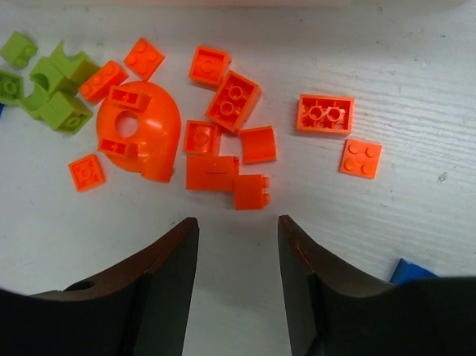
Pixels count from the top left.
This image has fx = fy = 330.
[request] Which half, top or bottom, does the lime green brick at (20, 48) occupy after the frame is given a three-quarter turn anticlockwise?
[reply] top
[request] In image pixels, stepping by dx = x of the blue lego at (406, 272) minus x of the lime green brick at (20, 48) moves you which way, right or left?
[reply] right
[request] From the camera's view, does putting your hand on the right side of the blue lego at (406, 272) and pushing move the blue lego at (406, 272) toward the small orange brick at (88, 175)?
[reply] yes
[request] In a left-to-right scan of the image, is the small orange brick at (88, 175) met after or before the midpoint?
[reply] before
